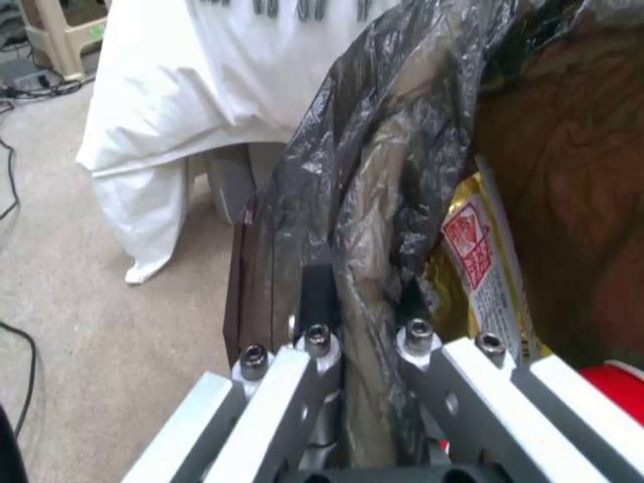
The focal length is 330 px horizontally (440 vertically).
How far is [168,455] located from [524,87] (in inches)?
7.60

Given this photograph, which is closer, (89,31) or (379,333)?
(379,333)

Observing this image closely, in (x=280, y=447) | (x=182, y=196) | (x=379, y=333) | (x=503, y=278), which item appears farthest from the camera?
(x=182, y=196)

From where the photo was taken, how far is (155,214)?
2.184ft

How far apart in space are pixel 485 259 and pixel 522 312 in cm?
3.9

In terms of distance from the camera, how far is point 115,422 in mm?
524

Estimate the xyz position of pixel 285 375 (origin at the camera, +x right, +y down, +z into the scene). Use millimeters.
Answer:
(-9, 25, 84)

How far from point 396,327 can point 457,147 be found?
0.171 ft

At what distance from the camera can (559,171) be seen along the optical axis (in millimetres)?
193

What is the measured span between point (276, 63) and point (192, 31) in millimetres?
149

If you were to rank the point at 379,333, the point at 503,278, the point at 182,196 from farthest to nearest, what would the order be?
1. the point at 182,196
2. the point at 503,278
3. the point at 379,333

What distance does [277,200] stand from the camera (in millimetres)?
150

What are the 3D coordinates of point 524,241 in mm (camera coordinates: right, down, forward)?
(139, -1, 220)

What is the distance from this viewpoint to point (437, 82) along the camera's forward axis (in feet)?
0.356

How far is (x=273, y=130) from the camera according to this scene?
60.1 cm

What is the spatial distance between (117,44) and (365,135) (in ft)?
1.936

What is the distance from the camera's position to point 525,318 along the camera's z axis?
20.6 cm

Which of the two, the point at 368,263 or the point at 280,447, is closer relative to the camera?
the point at 280,447

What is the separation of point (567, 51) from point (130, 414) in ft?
2.086

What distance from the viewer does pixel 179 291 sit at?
68.2cm

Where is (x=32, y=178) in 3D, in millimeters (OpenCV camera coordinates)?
(-882, -150, 990)

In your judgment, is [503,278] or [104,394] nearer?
[503,278]

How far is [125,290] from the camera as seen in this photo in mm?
692
